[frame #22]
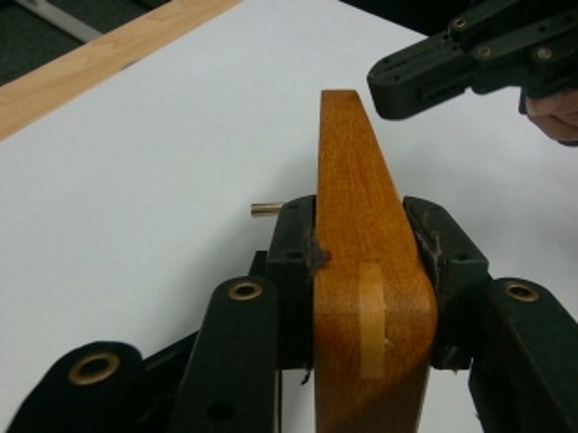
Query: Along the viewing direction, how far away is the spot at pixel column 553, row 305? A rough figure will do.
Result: 0.06 m.
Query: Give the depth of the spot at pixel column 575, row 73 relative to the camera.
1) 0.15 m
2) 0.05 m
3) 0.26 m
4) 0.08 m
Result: 1
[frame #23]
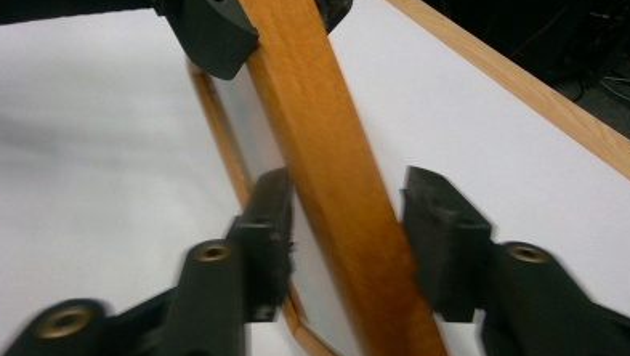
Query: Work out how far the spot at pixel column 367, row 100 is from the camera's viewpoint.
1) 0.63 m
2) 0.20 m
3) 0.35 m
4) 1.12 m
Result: 3
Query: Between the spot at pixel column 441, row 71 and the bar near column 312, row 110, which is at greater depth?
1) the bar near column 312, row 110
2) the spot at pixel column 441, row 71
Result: 2
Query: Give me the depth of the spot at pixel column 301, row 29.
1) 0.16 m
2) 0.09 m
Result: 2
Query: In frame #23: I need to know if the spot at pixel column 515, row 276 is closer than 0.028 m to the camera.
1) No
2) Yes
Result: 1
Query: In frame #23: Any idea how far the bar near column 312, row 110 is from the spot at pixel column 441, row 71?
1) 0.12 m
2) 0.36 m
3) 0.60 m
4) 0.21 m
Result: 2
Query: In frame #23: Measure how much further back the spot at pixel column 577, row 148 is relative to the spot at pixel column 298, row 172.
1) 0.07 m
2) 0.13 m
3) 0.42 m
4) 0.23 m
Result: 4
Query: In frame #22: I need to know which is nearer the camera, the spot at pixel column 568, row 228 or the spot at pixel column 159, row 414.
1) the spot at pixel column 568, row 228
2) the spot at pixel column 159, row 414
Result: 2
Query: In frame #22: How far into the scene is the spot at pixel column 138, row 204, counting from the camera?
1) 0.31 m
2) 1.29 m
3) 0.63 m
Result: 1
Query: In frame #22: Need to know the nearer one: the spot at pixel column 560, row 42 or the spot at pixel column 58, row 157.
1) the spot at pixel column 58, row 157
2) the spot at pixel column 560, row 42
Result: 2
